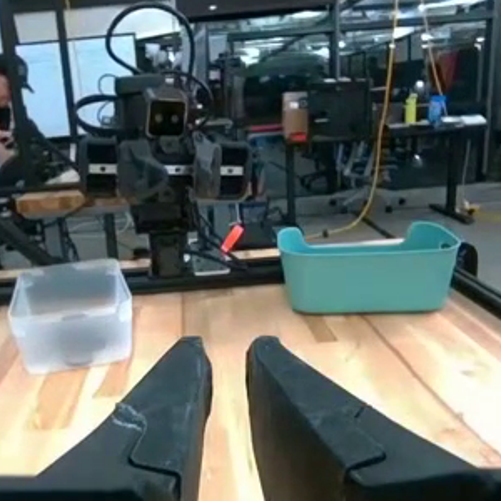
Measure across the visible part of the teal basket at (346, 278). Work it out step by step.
Physical size: about 18.7 cm
Edge pixels: (283, 270), (455, 266)
Size in pixels = sqrt((455 - 283)^2 + (270 - 266)^2) = 172 px
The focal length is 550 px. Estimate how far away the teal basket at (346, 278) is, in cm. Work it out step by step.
Depth = focal length * physical size / size in pixels = 550 * 18.7 / 172 = 59.8 cm
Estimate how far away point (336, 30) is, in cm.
374.7
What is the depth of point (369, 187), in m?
4.435
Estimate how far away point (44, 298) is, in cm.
71.5
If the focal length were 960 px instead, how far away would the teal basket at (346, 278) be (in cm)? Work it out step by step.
Depth = focal length * physical size / size in pixels = 960 * 18.7 / 172 = 104.4 cm
